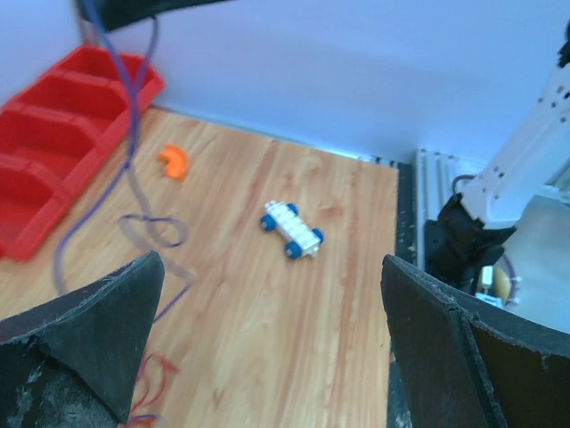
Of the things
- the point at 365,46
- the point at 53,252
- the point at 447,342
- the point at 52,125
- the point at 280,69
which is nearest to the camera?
the point at 447,342

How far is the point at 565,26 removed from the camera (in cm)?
62.4

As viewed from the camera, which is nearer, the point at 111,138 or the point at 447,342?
the point at 447,342

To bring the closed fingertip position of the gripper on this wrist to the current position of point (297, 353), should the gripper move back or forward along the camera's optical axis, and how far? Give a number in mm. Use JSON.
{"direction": "forward", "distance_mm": 352}

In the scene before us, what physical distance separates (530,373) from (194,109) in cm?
88.9

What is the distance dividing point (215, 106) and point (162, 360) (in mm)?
578

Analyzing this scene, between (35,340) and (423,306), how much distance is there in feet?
0.309

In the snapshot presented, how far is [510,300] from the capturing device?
0.594m

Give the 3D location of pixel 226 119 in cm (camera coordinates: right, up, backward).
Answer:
(-13.4, 21.4, -87.7)

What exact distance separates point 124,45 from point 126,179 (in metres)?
0.333

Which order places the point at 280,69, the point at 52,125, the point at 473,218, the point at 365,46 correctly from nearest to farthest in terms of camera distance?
the point at 473,218, the point at 52,125, the point at 365,46, the point at 280,69

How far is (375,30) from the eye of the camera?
2.247 ft

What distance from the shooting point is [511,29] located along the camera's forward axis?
643 millimetres

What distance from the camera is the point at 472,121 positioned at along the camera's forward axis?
30.25 inches

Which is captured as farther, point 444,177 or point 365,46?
point 444,177

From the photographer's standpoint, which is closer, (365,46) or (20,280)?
(20,280)

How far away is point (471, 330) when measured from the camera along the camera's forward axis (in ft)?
0.276

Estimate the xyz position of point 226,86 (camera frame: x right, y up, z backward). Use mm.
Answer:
(-125, 271, -821)

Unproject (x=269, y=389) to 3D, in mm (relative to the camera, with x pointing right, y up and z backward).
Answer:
(-19, -214, -466)

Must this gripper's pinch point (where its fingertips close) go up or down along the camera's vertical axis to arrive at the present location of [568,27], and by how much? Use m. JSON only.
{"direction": "up", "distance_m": 0.197}

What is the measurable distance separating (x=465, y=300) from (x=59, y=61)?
870 millimetres

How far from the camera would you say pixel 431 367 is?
0.104 meters

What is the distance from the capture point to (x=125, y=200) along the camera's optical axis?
0.631 meters

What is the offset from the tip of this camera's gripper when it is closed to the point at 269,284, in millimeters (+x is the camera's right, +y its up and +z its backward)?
(-17, -85, -414)

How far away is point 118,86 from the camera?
70.8cm

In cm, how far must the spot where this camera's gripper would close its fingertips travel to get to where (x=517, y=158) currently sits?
40.1

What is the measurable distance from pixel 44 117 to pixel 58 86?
0.131 m
